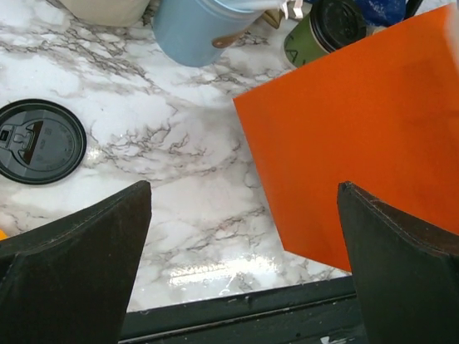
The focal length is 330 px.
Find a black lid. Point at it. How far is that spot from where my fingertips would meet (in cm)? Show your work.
Where the fingertips would meet: pixel (244, 189), depth: about 14.9 cm
Black lid: pixel (37, 136), depth: about 35.4 cm
Ahead = object depth - fingertip depth = 35.4 - 14.9 = 20.5 cm
Right of the fingertips: about -23.6 cm
Down from the fingertips: about -3.2 cm
Straight-line distance = sqrt(ahead^2 + right^2 + down^2) = sqrt(20.5^2 + (-23.6)^2 + (-3.2)^2) = 31.4 cm
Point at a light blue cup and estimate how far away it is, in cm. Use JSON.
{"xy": [194, 27], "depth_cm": 36.6}
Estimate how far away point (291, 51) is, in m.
0.508
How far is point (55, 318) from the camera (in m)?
0.078
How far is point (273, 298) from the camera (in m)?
0.472
